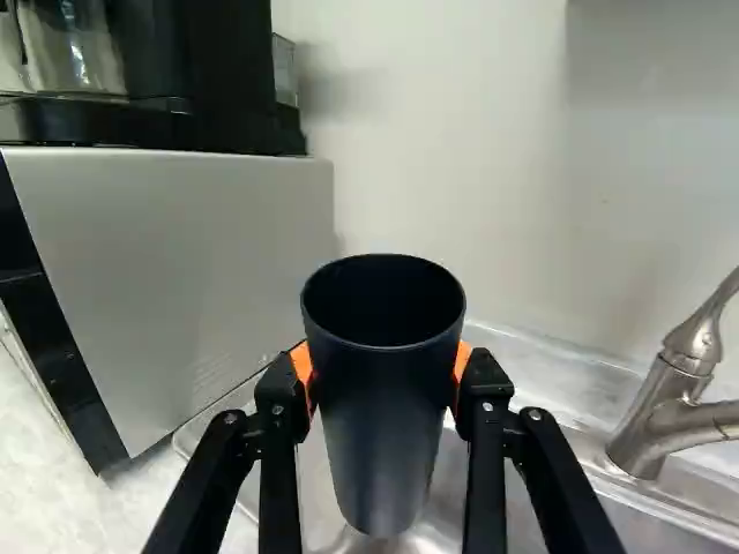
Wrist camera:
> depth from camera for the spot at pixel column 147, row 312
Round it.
approx. 26 cm
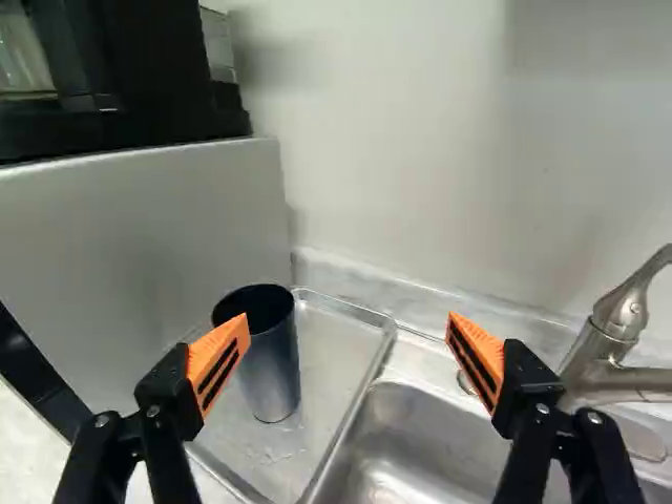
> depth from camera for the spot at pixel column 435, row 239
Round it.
approx. 43 cm
